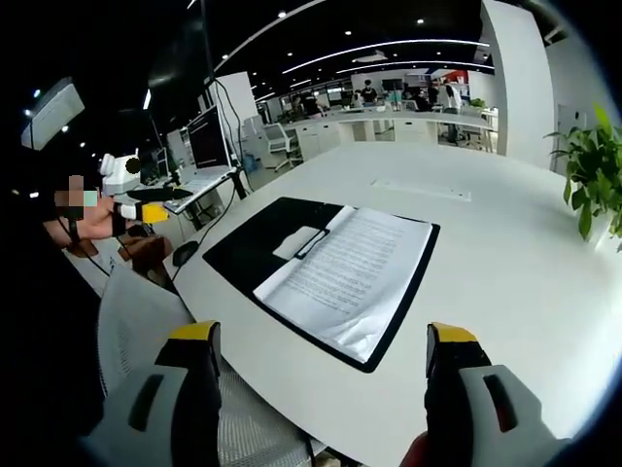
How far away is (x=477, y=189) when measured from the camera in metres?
0.45

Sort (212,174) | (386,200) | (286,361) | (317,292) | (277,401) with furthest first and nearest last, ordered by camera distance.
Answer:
(212,174) > (386,200) > (317,292) > (286,361) > (277,401)

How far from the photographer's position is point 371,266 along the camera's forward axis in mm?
323

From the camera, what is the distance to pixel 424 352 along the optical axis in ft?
0.64

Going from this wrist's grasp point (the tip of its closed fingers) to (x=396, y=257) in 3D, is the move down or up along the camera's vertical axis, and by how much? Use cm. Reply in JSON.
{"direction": "up", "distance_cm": 2.9}

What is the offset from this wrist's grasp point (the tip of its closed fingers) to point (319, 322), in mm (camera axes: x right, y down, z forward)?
(-4, 52, 133)

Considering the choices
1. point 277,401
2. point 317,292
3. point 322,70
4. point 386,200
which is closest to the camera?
point 277,401

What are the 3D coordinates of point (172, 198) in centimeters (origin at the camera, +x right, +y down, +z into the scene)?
(-29.0, -7.6, 32.4)

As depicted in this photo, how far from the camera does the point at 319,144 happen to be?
2.76 meters

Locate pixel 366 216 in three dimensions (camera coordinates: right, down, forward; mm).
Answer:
(101, -45, 429)

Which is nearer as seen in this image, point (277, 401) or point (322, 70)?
point (277, 401)

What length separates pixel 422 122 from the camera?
183.0 cm

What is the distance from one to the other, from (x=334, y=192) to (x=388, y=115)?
2.53 meters

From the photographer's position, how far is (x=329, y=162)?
0.86m

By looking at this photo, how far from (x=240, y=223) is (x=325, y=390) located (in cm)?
50.6

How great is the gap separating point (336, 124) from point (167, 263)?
259.5 centimetres

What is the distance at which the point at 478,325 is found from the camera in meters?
0.19

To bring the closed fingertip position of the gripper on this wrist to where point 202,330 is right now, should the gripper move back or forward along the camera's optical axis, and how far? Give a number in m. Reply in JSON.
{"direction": "back", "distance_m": 0.043}

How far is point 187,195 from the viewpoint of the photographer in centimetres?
34.0

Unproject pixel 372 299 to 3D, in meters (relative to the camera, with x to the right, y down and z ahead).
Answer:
(0.073, 0.085, 0.268)

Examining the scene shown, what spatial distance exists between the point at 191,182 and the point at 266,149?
310.9cm

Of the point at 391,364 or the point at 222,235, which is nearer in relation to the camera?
the point at 391,364

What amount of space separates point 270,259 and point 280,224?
132mm

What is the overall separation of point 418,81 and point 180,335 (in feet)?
18.05

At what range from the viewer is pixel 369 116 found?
2470 millimetres

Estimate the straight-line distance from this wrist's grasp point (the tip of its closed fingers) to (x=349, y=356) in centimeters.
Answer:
12.8
